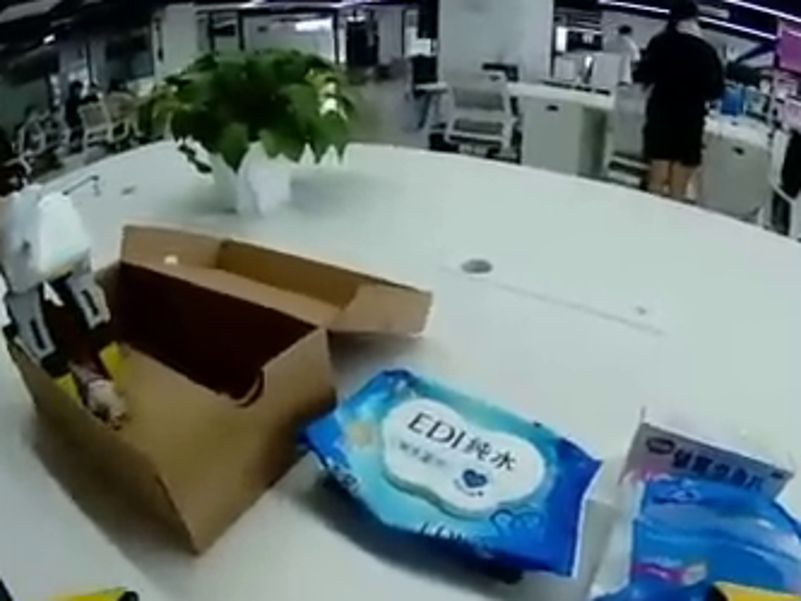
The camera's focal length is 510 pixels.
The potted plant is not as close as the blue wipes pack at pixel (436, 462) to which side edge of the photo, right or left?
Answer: right
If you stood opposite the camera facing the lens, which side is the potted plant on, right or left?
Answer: right
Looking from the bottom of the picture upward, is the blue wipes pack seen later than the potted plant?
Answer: no
